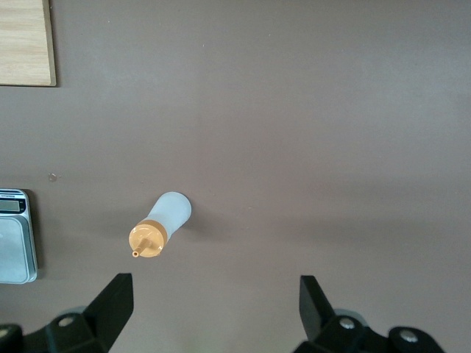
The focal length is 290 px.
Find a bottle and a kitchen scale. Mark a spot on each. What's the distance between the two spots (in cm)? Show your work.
Bottle: at (171, 211), depth ≈ 48.5 cm
Kitchen scale: at (18, 266), depth ≈ 57.8 cm
Difference across the image ≈ 35.8 cm
Depth difference = 57.8 − 48.5 = 9.3 cm
Straight-line distance = √(difference across the image² + depth difference²) = √(35.8² + 9.3²) = 37.0 cm
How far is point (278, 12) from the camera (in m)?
0.488
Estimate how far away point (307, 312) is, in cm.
13.0
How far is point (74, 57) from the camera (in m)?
0.519
